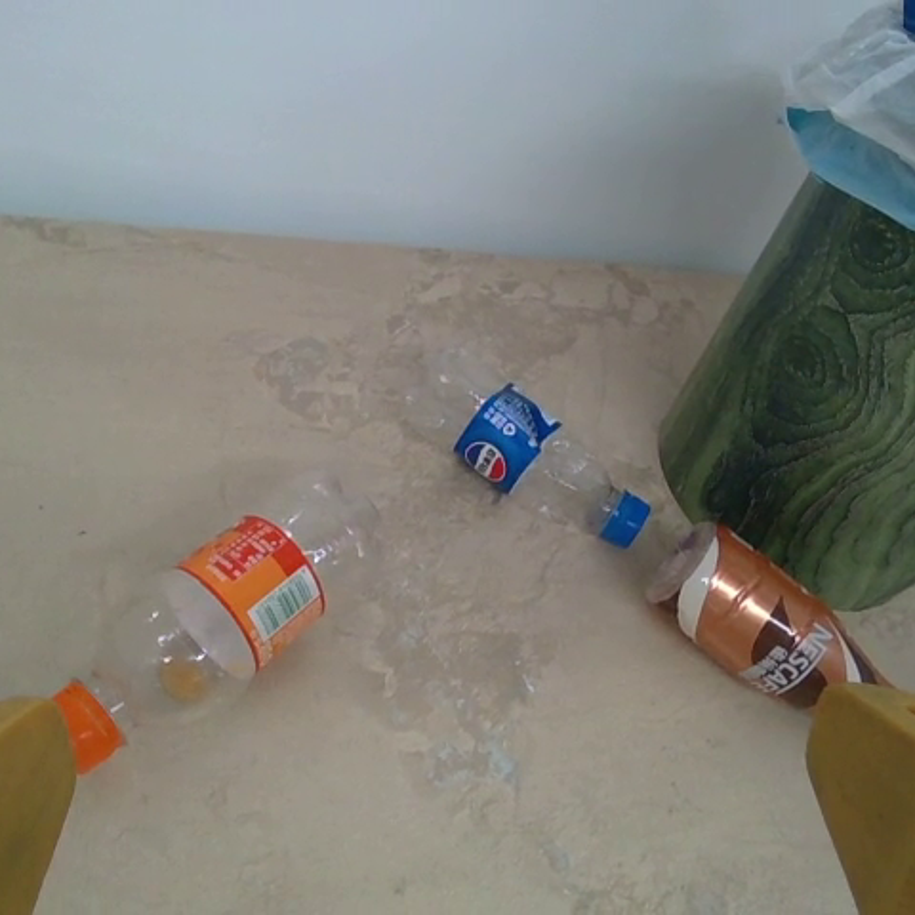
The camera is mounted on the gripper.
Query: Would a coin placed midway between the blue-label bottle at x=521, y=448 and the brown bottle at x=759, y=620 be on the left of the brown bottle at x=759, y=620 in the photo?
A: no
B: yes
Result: B
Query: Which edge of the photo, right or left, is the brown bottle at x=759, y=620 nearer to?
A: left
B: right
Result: B
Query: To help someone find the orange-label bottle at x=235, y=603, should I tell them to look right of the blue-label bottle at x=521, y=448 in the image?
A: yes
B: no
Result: B
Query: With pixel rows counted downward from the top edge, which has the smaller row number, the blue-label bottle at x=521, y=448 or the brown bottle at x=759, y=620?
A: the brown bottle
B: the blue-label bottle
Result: B
